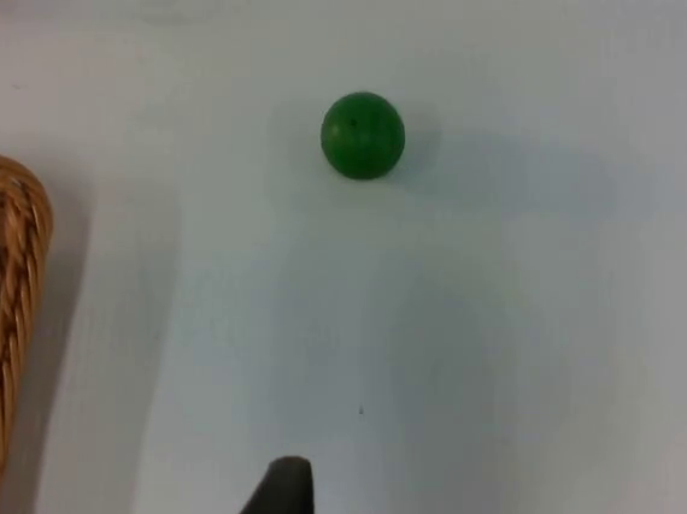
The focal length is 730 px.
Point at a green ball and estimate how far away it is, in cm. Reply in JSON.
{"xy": [362, 134], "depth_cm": 36.9}
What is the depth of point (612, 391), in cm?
36.9
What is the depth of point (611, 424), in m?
0.364
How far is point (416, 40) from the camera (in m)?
0.424
